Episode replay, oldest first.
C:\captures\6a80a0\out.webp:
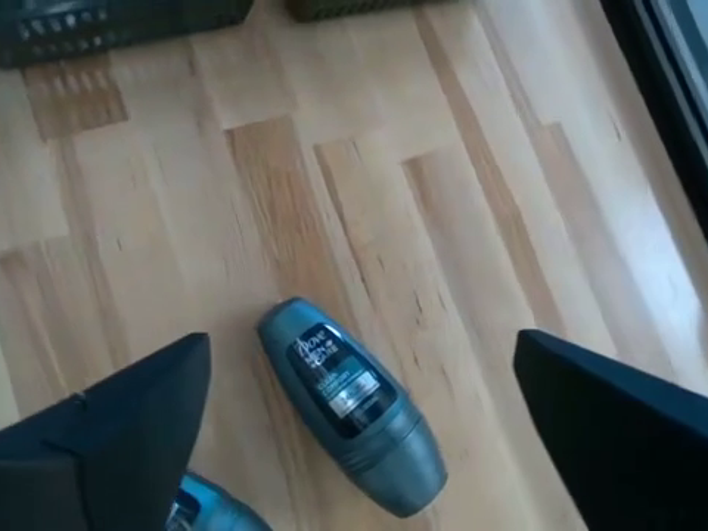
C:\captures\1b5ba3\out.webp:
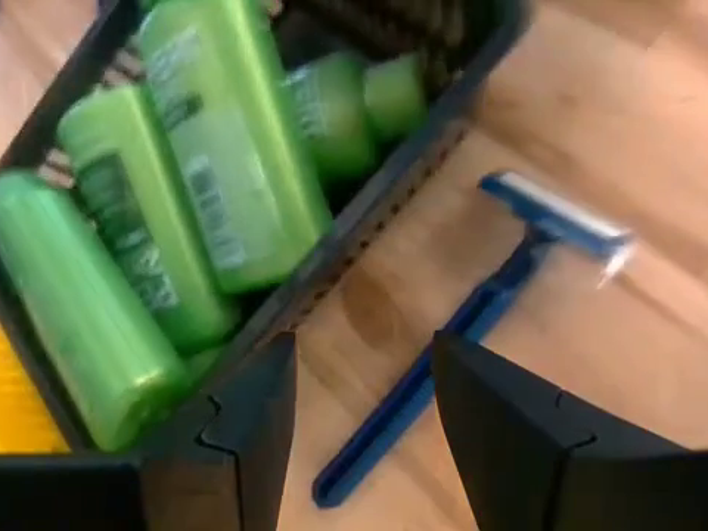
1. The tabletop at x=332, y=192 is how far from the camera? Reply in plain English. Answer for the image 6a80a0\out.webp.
The camera is 25.9 centimetres from the tabletop at x=332, y=192.
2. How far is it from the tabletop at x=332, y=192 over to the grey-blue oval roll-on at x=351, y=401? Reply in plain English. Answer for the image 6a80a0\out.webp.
11.2 centimetres or so.
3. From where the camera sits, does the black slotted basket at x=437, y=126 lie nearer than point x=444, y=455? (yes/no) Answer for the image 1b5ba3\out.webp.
Yes.
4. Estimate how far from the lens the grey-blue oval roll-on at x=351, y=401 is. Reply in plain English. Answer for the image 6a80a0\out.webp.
Looks like 20.5 centimetres.
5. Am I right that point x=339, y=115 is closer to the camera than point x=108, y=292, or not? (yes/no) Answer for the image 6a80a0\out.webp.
No.
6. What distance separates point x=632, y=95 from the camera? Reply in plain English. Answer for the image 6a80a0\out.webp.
About 32.3 centimetres from the camera.
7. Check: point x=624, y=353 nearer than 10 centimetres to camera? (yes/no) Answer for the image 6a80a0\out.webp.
No.
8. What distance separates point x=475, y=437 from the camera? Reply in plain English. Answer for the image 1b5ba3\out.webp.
That's 8.4 centimetres.
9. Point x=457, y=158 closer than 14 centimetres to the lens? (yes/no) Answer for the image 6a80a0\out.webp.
No.
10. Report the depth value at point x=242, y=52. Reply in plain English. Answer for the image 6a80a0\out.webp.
Approximately 26.0 centimetres.
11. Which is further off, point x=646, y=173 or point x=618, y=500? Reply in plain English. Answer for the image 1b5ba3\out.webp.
Point x=646, y=173 sits farther back.
